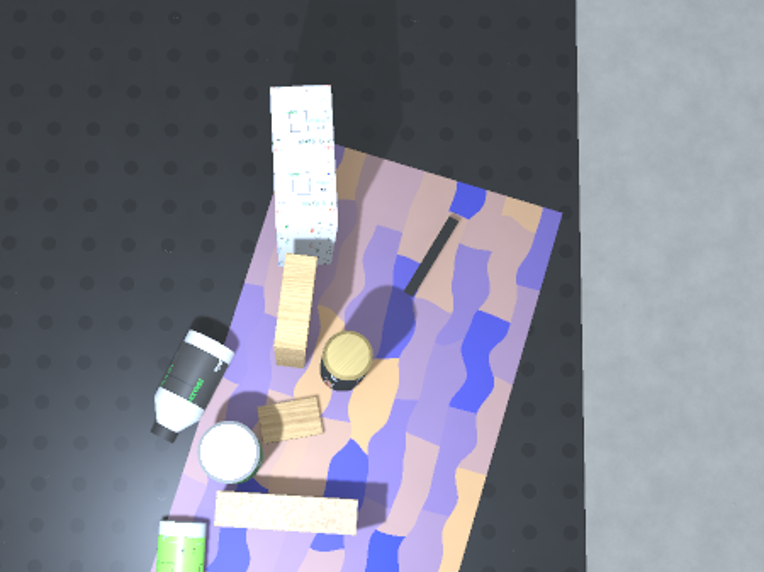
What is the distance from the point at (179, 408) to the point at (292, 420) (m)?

0.136

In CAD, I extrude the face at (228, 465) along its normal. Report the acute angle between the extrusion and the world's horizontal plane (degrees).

90

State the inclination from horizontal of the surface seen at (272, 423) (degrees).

0

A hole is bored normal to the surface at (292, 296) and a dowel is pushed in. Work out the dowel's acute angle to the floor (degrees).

90

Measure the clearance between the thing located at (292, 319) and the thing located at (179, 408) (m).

0.048

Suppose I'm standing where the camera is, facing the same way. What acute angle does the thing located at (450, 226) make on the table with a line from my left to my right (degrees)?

59

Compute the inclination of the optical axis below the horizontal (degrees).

78

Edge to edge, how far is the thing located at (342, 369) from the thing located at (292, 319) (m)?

0.018

